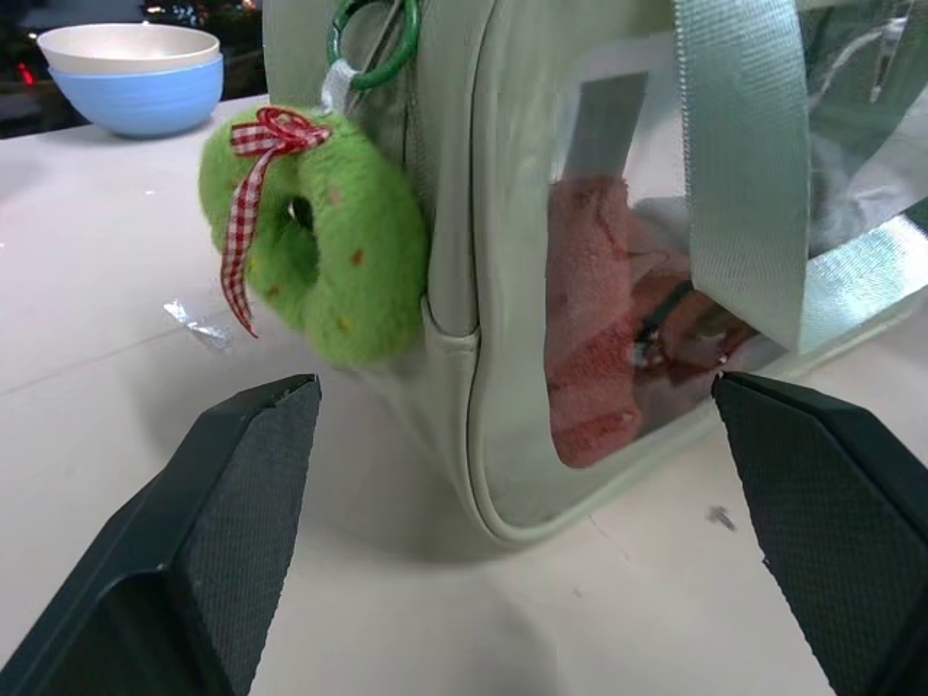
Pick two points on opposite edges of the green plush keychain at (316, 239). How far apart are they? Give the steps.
Real size ≈ 6.0 cm
Endpoints: (253, 109), (376, 361)
Size in pixels = √((376 − 253)² + (361 − 109)²) = 280 px
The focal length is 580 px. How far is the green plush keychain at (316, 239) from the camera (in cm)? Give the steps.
Distance = focal length × real size / size in pixels = 580 × 6.0 / 280 = 12.4 cm
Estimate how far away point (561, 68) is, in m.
0.10
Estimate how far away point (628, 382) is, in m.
0.16
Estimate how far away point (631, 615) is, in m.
0.14
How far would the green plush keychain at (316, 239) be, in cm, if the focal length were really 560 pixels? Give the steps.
Distance = focal length × real size / size in pixels = 560 × 6.0 / 280 = 12.0 cm
